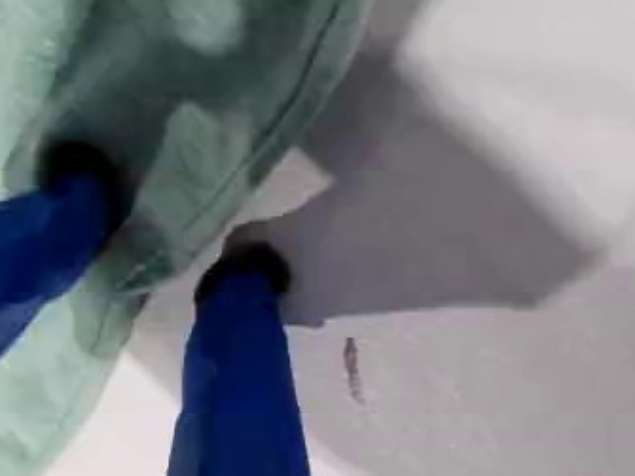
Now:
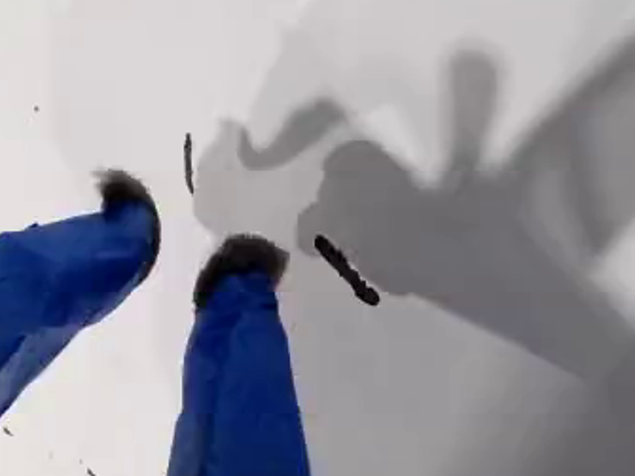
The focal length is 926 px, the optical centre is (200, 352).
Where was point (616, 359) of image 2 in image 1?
out of view
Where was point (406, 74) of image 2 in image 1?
out of view
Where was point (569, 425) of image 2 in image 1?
out of view
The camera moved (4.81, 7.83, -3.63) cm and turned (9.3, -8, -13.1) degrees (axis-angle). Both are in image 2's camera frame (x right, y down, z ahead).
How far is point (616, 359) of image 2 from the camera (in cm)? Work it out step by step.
Match in image 1: out of view, so can't triangulate
Depth by eye ≈ 12.7 cm
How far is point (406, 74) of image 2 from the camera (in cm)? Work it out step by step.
Match in image 1: out of view, so can't triangulate
Depth by eye ≈ 13.9 cm
